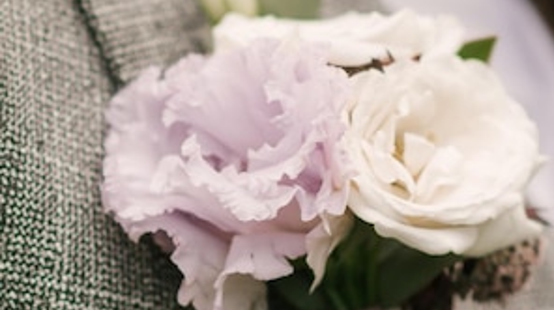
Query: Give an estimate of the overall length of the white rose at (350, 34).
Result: It's about 40 mm long.
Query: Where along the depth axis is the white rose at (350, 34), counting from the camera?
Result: Approximately 309 mm.
